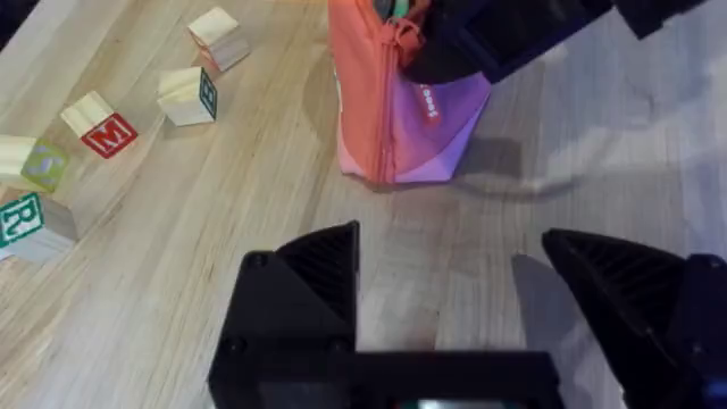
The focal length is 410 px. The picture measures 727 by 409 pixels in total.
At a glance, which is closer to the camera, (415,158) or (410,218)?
(415,158)

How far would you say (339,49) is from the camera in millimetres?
260

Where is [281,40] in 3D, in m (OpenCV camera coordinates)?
(-0.066, -0.141, 0.345)

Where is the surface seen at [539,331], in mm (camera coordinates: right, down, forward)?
(102, 69, 235)

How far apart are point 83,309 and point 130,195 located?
0.264ft

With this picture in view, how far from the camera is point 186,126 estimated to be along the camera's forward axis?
31.5 cm

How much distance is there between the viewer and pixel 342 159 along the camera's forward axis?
0.923ft

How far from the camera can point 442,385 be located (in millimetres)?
101

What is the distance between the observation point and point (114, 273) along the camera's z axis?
10.63 inches

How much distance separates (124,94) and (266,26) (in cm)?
12.8

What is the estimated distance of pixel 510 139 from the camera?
0.947 feet

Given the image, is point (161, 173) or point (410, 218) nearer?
point (410, 218)

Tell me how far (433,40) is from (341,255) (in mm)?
106

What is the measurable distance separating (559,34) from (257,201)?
20.3 cm

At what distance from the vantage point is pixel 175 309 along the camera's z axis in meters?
0.257

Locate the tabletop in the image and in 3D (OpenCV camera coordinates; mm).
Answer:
[206, 240], at (-102, 20, 274)

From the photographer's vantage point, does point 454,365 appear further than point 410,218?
No

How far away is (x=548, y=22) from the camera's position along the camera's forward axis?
14.9 cm
